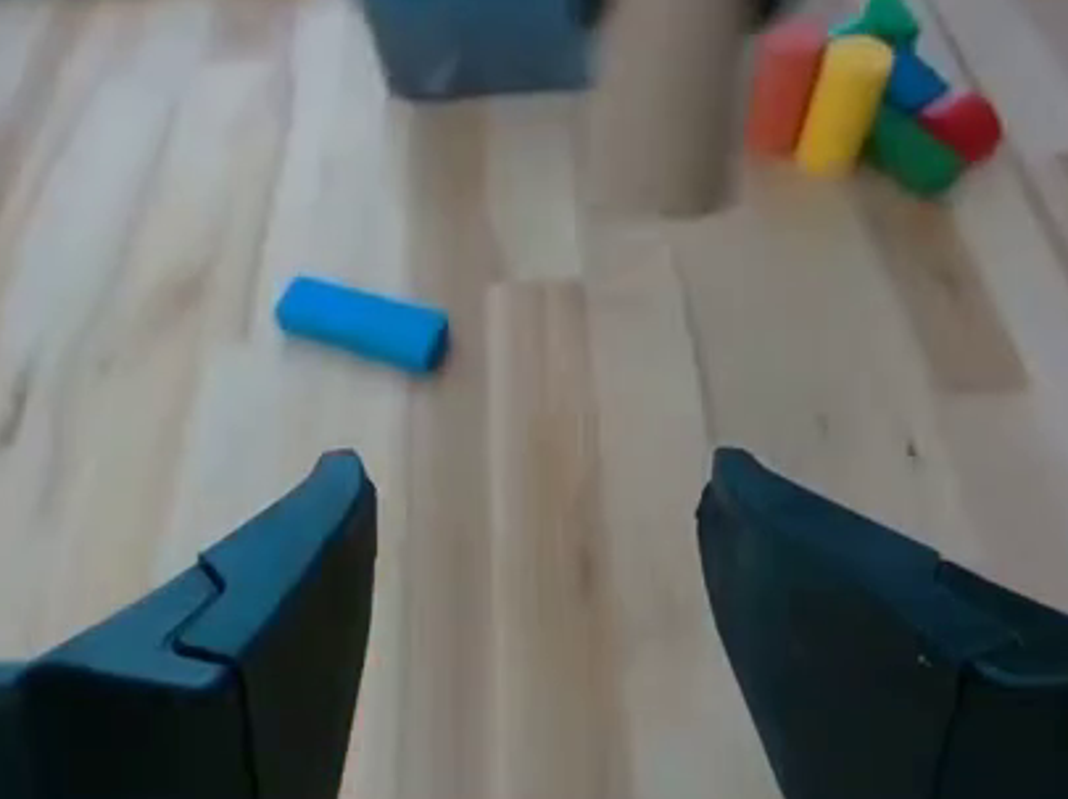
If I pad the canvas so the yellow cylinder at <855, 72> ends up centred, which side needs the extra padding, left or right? Right.
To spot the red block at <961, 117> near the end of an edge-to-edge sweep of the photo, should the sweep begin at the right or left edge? Left.
